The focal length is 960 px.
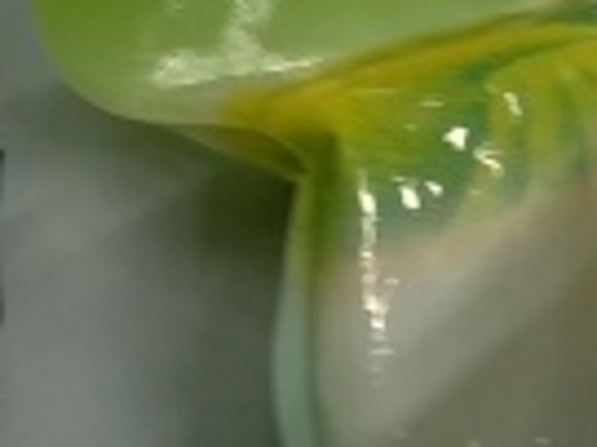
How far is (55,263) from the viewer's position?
107mm

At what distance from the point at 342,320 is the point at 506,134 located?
2.6 centimetres

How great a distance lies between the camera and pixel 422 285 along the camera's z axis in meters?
0.094

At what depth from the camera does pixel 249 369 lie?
111mm

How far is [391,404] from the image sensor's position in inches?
3.60

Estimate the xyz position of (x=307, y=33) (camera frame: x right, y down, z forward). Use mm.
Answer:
(1, -20, 99)

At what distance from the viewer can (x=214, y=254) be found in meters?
0.109

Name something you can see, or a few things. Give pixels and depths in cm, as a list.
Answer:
- bag [532, 108]: 10.0 cm

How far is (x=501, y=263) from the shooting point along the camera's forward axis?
3.78 inches

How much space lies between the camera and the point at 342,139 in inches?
3.69

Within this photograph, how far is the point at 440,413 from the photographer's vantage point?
0.092m

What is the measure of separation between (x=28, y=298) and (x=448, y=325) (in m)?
0.045

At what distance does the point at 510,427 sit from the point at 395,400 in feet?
0.037

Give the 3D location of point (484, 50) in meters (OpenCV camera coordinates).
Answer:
(0.019, -0.018, 0.102)

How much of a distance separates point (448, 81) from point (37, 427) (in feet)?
0.183
